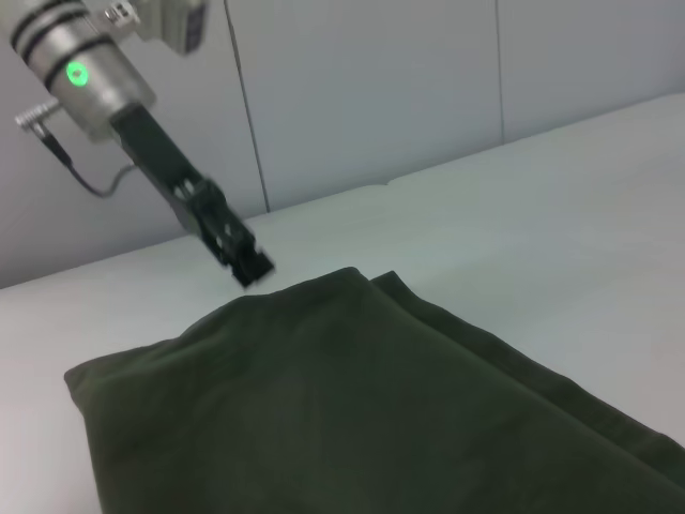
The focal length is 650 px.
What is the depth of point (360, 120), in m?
0.861
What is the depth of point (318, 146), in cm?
84.5
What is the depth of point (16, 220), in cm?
71.7
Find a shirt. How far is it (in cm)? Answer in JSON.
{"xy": [320, 407], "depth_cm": 38.8}
